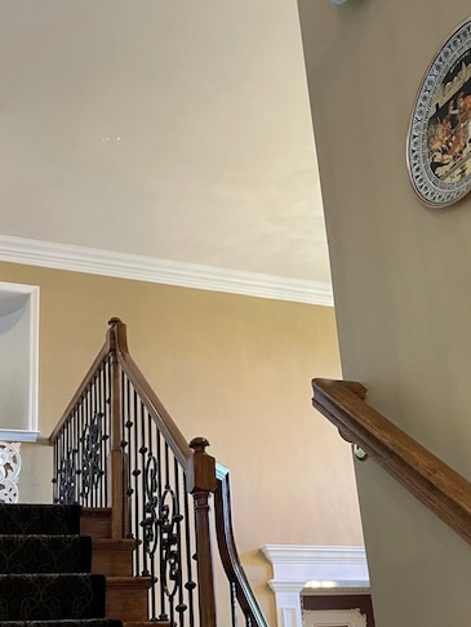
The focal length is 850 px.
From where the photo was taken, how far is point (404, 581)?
5.51 feet

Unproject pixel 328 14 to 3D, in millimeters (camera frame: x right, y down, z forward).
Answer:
(240, -768, 2291)

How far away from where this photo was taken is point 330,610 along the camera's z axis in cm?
679

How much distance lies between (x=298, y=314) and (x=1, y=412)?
8.59 ft

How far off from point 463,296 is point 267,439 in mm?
5085

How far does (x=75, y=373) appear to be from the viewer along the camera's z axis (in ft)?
20.4

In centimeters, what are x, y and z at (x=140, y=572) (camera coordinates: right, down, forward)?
(-45, 122, 389)

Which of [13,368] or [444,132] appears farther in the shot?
[13,368]

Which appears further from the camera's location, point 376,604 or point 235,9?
point 235,9

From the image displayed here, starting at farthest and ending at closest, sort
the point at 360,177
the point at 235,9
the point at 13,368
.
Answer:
1. the point at 13,368
2. the point at 235,9
3. the point at 360,177

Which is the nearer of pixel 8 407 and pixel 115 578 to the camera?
pixel 115 578

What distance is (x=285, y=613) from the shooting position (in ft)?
19.5

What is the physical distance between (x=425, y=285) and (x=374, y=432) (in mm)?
323

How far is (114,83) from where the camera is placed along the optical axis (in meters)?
4.96

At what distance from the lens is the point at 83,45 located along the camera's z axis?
184 inches

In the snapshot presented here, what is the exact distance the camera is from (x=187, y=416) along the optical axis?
6.47 meters

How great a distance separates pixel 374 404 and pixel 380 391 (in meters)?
0.03

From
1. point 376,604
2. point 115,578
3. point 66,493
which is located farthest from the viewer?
point 66,493

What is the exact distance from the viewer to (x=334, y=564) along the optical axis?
627 centimetres

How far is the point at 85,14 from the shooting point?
177 inches

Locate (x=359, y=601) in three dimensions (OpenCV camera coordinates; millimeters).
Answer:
(1038, 2412, 6926)

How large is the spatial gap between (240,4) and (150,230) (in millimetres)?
2211

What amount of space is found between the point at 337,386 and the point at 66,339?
4664 millimetres
